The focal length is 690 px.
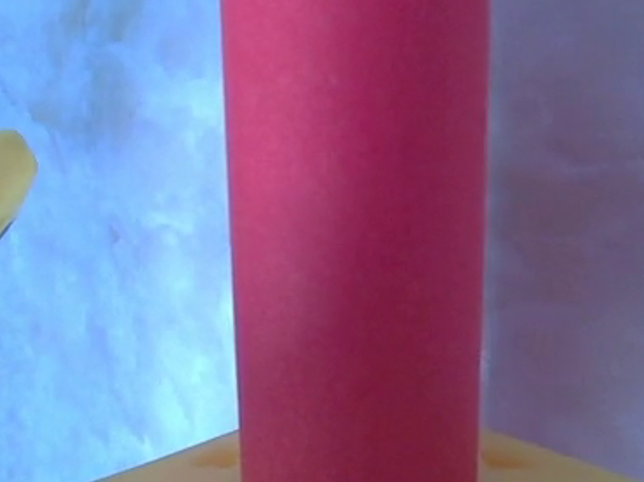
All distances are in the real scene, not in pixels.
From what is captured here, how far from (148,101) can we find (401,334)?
8.30 inches

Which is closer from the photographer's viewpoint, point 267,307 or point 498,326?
point 267,307

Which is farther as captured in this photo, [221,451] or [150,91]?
[150,91]

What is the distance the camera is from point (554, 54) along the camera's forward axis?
0.428 feet

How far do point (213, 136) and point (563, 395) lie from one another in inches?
5.26

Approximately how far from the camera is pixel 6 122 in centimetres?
35.5

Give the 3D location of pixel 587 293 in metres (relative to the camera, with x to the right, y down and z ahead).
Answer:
(0.052, 0.010, 0.132)

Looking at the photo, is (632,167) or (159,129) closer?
(632,167)

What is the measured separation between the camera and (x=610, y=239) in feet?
0.42

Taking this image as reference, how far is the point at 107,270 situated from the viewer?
28.9 cm

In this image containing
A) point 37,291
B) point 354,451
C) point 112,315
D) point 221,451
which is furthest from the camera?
point 37,291

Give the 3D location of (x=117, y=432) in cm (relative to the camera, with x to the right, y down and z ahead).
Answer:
(-8.6, 8.1, 30.0)

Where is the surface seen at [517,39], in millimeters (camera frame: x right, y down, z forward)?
(40, -41, 136)

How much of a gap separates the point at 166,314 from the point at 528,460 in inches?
7.75

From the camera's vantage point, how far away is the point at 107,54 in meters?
0.27

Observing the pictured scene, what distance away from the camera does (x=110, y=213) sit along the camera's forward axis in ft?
0.92

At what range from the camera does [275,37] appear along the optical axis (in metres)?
0.05

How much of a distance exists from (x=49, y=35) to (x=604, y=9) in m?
0.26

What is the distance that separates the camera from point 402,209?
2.14 inches

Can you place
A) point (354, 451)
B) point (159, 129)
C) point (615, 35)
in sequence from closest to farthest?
point (354, 451)
point (615, 35)
point (159, 129)

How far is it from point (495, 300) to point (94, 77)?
7.81 inches

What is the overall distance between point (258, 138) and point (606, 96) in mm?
91

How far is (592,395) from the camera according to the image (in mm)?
135
